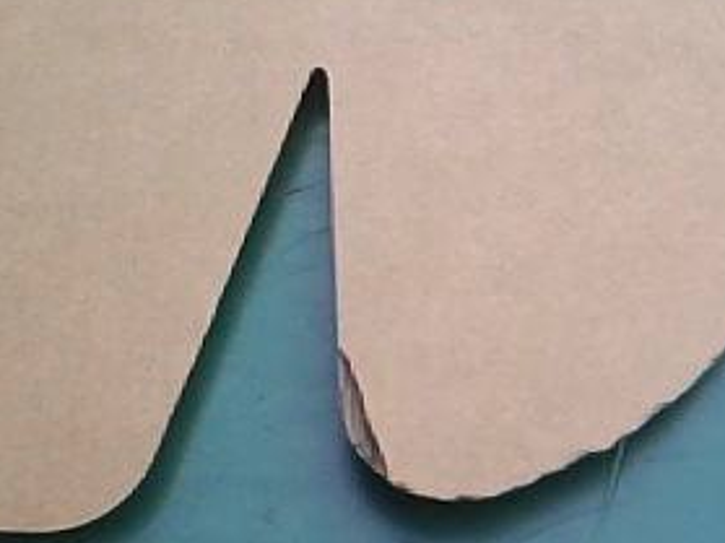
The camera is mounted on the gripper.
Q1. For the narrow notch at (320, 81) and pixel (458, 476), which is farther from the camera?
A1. narrow notch at (320, 81)

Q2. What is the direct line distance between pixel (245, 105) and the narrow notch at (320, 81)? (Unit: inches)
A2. 0.7

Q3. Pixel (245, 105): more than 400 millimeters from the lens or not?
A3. no

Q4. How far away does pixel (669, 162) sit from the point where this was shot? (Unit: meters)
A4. 0.248

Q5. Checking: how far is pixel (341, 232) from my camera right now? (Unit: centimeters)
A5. 24.1

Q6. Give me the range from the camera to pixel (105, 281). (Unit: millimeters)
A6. 237

